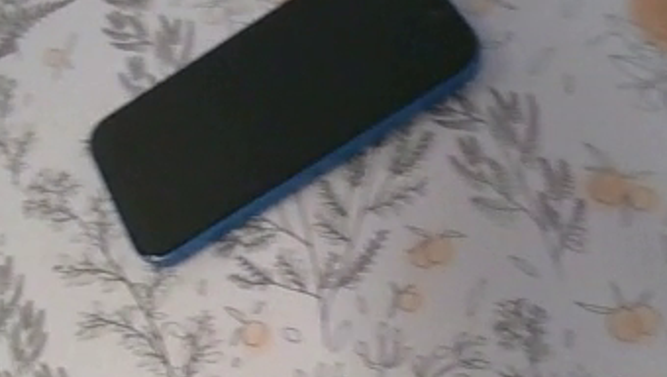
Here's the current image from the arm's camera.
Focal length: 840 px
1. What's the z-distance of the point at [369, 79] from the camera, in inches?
12.3 in
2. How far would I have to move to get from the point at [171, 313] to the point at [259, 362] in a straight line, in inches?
1.6 in
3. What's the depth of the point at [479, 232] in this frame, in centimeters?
28.9 cm
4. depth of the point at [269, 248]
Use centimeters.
30.5 cm
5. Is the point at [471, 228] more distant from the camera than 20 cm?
yes
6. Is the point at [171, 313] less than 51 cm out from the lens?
yes
